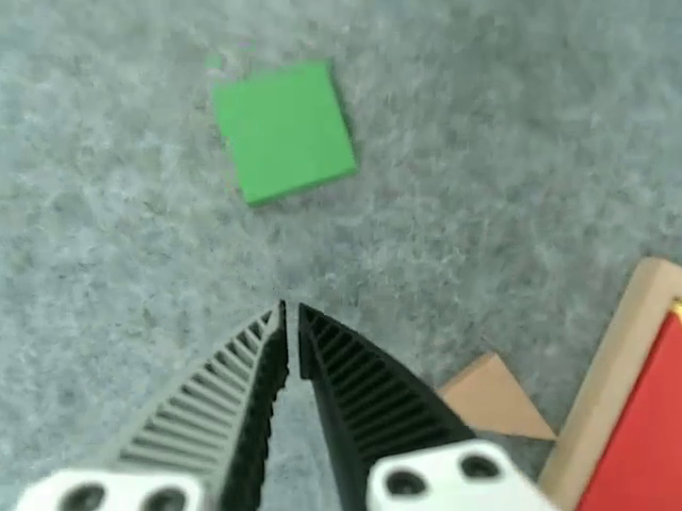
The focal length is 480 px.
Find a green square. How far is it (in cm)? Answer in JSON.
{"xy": [282, 130], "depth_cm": 14.7}
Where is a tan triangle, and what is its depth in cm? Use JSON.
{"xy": [496, 400], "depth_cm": 15.2}
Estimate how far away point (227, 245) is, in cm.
15.3
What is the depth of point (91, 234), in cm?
15.3
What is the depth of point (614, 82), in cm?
15.8
